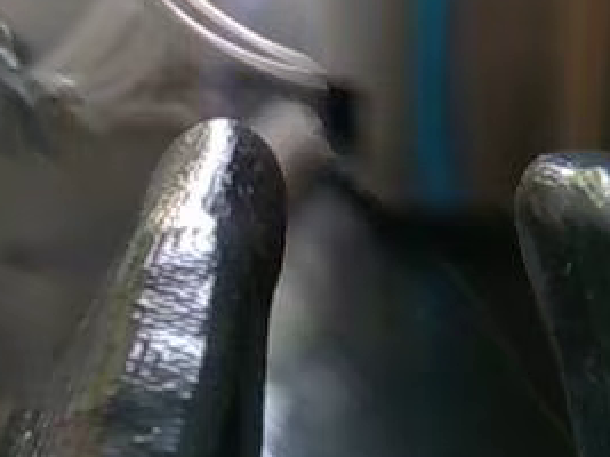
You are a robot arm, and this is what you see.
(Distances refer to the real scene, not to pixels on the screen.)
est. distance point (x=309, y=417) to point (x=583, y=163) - 189 mm
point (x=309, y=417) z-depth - 269 mm
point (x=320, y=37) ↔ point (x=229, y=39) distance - 76 mm
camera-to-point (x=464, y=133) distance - 362 mm
